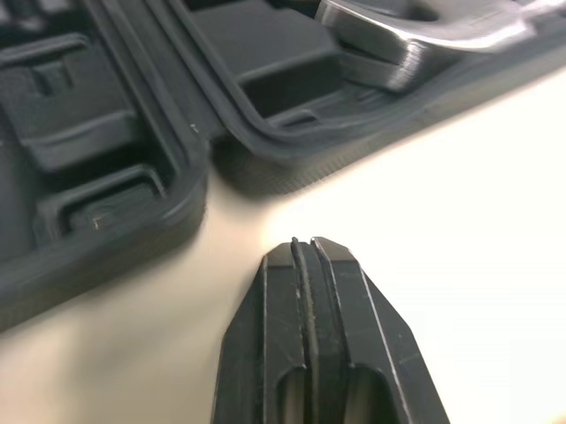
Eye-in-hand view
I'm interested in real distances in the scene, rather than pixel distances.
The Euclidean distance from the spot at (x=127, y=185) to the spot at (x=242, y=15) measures 66 millimeters.
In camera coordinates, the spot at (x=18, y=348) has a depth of 82 millimeters.
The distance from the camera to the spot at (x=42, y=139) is 92 millimeters.
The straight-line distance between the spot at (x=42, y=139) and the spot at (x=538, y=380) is 149 millimeters.
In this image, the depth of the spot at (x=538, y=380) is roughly 92 millimeters.
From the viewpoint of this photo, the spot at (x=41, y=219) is 90 millimeters away.
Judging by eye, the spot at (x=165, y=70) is 100 millimeters from the camera.
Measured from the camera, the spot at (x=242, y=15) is 112 millimeters away.
